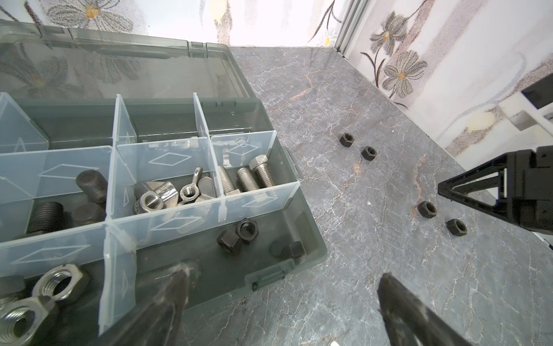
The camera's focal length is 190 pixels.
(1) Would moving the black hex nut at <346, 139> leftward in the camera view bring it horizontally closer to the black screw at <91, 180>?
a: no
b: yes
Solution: b
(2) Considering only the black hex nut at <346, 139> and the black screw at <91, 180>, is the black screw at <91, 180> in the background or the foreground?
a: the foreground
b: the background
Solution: a
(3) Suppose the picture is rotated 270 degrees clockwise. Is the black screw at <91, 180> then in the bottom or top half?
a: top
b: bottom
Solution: b
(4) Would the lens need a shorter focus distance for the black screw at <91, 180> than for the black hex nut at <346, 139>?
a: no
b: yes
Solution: b
